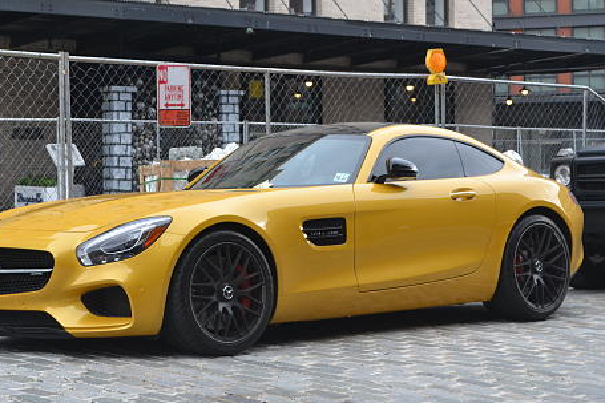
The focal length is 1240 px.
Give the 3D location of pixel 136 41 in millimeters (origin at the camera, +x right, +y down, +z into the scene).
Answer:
(-3734, -3585, 27790)

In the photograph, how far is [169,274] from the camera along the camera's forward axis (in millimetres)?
7205

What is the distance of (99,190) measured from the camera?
2374 cm

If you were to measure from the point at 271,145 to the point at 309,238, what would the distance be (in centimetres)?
120

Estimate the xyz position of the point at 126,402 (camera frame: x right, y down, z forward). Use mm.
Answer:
(-844, 965, 5962)

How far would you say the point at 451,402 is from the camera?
603 cm

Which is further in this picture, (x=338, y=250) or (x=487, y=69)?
(x=487, y=69)

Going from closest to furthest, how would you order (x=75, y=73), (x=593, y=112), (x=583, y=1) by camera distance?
1. (x=75, y=73)
2. (x=593, y=112)
3. (x=583, y=1)

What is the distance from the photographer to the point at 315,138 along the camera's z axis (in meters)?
8.71

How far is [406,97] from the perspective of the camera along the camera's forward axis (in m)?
33.8

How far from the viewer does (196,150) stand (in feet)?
49.3

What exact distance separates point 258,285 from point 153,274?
71 cm

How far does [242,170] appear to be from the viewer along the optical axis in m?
8.58

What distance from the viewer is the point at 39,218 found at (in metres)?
7.74

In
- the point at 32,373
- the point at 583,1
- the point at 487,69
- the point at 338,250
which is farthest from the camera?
the point at 583,1

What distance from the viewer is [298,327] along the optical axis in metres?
8.84

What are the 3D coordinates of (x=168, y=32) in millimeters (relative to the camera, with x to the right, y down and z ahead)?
(-2868, -3607, 26439)

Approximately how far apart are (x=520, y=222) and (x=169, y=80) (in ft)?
11.2

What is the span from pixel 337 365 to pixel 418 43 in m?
23.3

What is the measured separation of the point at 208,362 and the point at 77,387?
3.50ft

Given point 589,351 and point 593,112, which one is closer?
point 589,351

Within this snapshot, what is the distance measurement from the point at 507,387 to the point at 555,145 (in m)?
18.2
